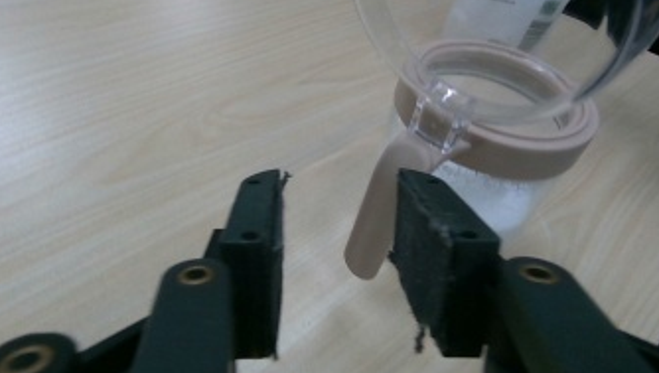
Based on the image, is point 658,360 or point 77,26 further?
point 77,26

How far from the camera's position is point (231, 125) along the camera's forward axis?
28.8 centimetres

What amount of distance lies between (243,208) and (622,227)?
0.287 metres

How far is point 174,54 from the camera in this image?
0.338m

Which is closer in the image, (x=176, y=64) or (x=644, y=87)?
(x=176, y=64)

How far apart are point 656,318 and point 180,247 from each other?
10.00 inches

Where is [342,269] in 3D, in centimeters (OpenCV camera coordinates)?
(0.6, 4.3, 22.4)

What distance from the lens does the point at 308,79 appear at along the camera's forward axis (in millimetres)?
345

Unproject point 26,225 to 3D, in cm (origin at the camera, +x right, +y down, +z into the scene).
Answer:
(-15.2, 2.0, 20.6)

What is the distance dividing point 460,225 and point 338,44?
34.7cm

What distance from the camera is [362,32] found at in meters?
0.424

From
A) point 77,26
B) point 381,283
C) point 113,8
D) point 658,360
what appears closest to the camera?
point 658,360

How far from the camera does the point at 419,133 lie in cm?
15.5

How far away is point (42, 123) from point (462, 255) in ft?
0.910

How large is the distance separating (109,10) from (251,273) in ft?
1.270

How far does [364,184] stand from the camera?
0.894 ft

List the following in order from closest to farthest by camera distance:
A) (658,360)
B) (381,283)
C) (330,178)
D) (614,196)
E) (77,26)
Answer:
(658,360)
(381,283)
(330,178)
(614,196)
(77,26)

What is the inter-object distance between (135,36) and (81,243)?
0.213m

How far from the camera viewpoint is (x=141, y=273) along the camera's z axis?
200 mm

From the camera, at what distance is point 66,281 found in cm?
19.1

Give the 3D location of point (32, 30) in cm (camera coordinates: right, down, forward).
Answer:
(-23.9, -12.6, 32.6)

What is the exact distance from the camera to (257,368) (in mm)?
182
